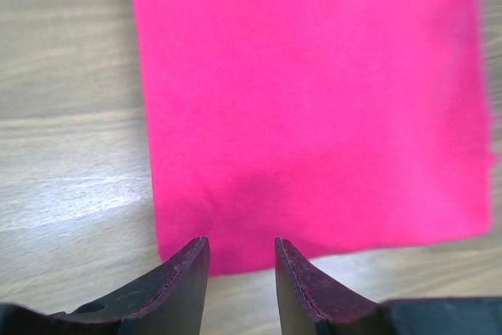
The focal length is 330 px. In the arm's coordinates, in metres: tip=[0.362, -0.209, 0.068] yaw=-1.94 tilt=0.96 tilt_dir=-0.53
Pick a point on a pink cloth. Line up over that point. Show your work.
Pink cloth: at (324, 125)
Going straight down, the gripper lands at: (226, 239)
Offset right in the image ≈ 0.060 m
Offset up in the image ≈ 0.069 m
Image right, in the arm's axes = (cos(yaw), sin(yaw)) = (cos(-1.94), sin(-1.94)) = (-0.361, -0.933)
Image up, in the arm's axes = (-sin(yaw), cos(yaw)) = (0.933, -0.361)
Move = offset right × image right + offset up × image up = 0.060 × (-0.361, -0.933) + 0.069 × (0.933, -0.361) = (0.043, -0.081) m
Goal = tip + move = (0.362, -0.209) + (0.043, -0.081) = (0.405, -0.290) m
Distance to move = √(0.043² + (-0.081)²) = 0.092 m
Already lined up (within 0.02 m)? 0.092 ≥ 0.02, so no
